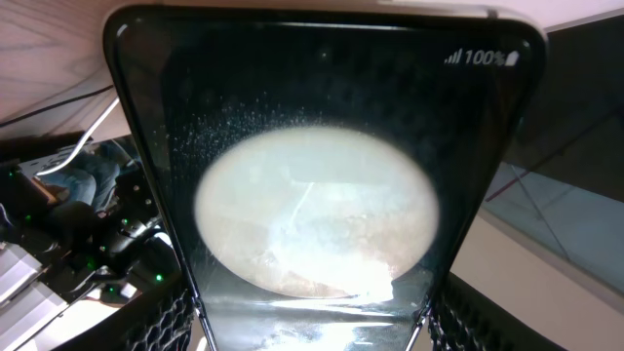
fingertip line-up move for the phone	Right 3 mm and up 55 mm.
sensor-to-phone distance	62 mm.
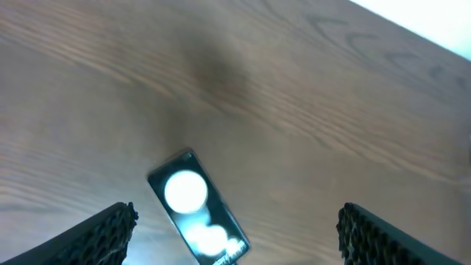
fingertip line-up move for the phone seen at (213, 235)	Left 32 mm and down 197 mm.
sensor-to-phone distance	324 mm.
